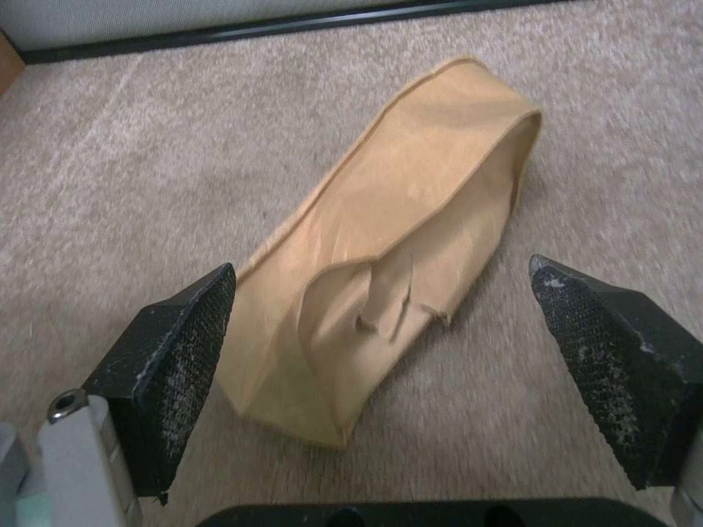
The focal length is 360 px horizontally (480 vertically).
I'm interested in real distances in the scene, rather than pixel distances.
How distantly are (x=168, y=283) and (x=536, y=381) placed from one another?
0.788 feet

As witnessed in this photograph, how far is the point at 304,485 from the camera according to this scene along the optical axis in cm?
18.4

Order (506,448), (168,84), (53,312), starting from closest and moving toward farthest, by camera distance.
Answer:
(506,448), (53,312), (168,84)

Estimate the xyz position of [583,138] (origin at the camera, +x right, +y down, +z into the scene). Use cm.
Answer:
(16.5, -6.8, 25.2)

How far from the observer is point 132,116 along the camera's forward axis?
0.339m

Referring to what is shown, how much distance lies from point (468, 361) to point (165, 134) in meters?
0.294

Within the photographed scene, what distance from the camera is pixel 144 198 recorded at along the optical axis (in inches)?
11.38

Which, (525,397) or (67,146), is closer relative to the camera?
(525,397)

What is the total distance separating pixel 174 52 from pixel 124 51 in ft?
0.197

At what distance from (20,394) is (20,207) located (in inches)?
5.72

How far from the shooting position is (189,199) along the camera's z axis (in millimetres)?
282

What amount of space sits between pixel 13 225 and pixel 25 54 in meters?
0.222

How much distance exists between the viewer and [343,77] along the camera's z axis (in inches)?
12.69

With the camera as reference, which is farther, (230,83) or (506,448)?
(230,83)

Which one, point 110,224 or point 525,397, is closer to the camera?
point 525,397

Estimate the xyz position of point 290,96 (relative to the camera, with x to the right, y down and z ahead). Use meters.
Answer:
(-0.057, -0.114, 0.320)

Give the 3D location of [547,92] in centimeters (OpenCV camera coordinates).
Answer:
(15.0, -10.0, 27.2)

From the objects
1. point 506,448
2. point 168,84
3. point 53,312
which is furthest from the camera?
point 168,84

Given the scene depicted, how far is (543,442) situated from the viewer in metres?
0.177

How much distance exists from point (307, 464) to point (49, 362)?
18.8cm

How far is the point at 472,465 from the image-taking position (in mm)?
177

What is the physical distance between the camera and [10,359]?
0.789 feet

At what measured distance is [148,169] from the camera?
303mm
